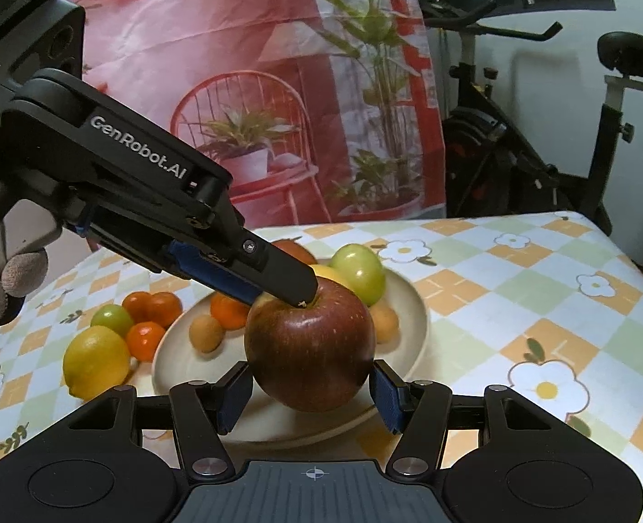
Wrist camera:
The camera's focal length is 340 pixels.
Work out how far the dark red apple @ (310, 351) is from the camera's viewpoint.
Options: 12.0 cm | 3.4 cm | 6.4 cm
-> 12.0 cm
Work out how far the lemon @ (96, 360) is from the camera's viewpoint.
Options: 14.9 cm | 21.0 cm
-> 21.0 cm
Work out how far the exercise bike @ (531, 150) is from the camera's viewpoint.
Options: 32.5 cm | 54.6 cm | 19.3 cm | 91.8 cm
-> 91.8 cm
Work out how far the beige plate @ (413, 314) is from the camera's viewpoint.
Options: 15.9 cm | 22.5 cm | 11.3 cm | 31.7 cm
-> 22.5 cm
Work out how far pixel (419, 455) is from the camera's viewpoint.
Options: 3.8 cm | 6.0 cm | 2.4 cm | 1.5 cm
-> 6.0 cm
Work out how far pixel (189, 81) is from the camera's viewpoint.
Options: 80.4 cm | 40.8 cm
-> 80.4 cm
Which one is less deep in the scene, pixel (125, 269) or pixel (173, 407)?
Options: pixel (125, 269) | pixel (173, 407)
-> pixel (173, 407)
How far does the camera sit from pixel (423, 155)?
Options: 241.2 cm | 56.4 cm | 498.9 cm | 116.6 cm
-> 116.6 cm
